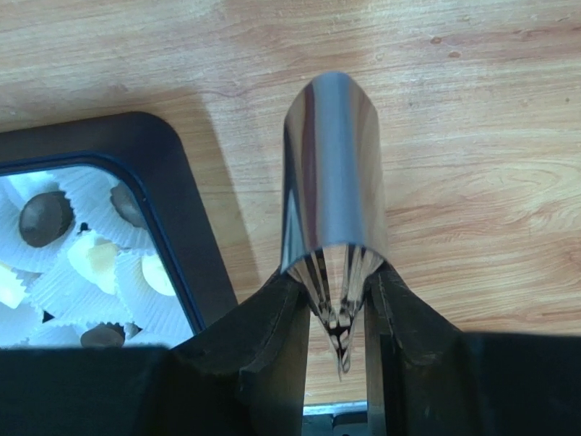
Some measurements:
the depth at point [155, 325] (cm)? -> roughly 30.0 centimeters
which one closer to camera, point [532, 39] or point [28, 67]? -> point [532, 39]
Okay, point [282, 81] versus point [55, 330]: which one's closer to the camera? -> point [282, 81]
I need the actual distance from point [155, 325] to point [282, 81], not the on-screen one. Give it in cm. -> roughly 17.0 centimeters
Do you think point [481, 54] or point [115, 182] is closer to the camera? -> point [481, 54]
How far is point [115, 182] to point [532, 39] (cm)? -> roughly 22.5 centimeters
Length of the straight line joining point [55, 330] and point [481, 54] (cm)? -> roughly 30.4 centimeters
